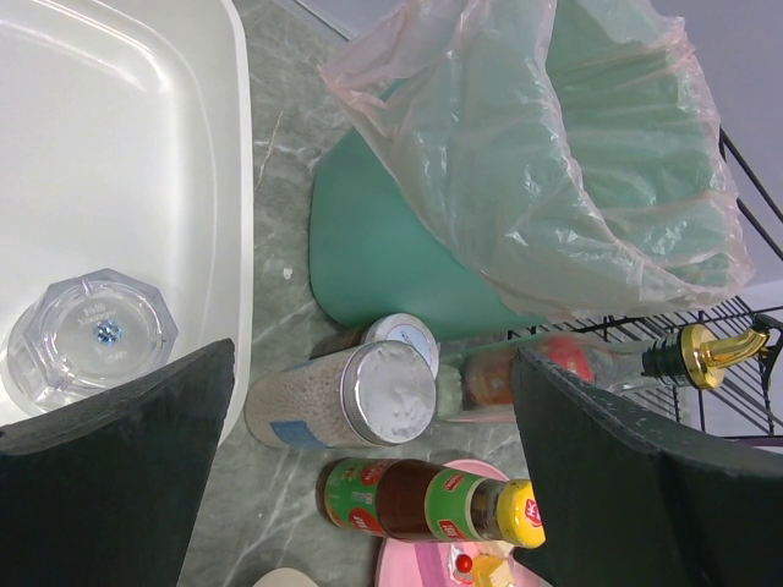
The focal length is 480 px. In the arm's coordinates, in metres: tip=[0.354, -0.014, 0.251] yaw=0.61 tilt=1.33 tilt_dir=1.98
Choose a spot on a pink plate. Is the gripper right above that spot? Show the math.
Pink plate: pixel (398, 568)
Going straight down, the gripper lands at: (169, 420)
Gap right in the image ≈ 0.198 m
Gap up in the image ≈ -0.103 m
Image right, in the arm's axes = (cos(yaw), sin(yaw)) = (cos(0.61), sin(0.61)) = (0.820, 0.573)
Image up, in the arm's axes = (-sin(yaw), cos(yaw)) = (-0.573, 0.820)
Move = gap right × image right + gap up × image up = 0.198 × (0.820, 0.573) + (-0.103) × (-0.573, 0.820) = (0.221, 0.029) m
New position = tip + move = (0.354, -0.014) + (0.221, 0.029) = (0.575, 0.015) m
Distance to move = √(0.221² + 0.029²) = 0.223 m
Lined up (within 0.02 m)? 0.223 ≥ 0.02, so no
